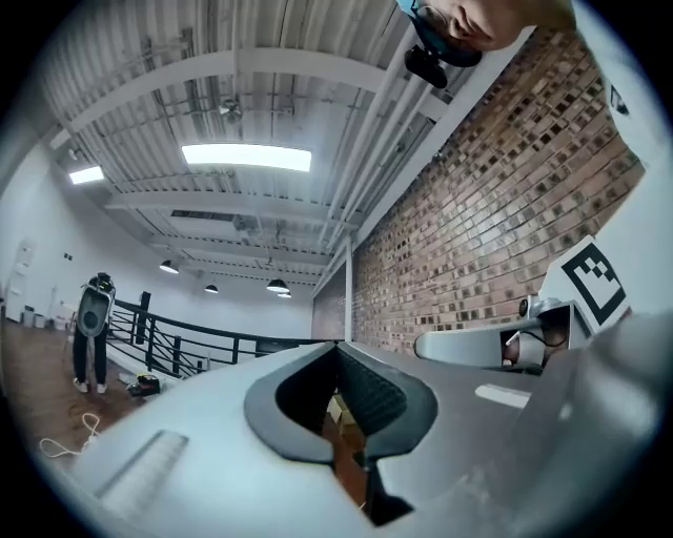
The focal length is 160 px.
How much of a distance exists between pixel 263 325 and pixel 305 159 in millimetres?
6042

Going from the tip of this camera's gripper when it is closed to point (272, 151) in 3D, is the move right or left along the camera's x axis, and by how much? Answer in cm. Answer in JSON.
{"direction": "left", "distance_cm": 50.8}

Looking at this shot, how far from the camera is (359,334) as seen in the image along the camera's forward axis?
201.8 cm

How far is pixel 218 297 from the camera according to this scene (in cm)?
535.7

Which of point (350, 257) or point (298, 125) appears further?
point (350, 257)

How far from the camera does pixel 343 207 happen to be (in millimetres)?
2585

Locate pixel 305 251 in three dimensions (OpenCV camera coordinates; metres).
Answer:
(-0.836, -0.379, 4.254)

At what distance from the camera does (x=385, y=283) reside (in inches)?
62.75

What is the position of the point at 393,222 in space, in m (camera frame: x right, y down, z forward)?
(0.594, -0.448, 1.554)

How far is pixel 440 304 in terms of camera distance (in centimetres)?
89.1

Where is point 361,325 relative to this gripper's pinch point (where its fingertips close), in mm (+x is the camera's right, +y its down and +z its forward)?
(322, 737, 1896)

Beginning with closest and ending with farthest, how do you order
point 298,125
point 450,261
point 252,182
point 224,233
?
1. point 450,261
2. point 298,125
3. point 252,182
4. point 224,233

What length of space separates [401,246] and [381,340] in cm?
96.2

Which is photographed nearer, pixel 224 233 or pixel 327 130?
pixel 327 130

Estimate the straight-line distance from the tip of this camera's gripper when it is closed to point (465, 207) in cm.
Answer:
107.6

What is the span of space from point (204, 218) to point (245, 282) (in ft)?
13.46

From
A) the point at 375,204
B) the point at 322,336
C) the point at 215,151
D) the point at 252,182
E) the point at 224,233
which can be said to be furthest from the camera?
the point at 322,336

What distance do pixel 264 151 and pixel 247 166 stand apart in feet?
3.30

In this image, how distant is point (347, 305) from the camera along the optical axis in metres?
2.12

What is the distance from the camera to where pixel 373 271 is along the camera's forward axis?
187.8 centimetres

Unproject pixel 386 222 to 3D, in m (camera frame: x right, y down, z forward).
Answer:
(0.563, -0.487, 1.702)

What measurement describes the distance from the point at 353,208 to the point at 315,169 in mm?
723

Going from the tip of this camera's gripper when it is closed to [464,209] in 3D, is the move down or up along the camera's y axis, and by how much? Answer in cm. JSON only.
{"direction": "up", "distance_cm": 38.9}

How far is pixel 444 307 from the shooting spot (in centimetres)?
85.6

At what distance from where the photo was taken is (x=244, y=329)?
5.34 meters

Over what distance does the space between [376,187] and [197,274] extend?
7.18 m

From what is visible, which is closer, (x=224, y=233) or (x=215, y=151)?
(x=215, y=151)
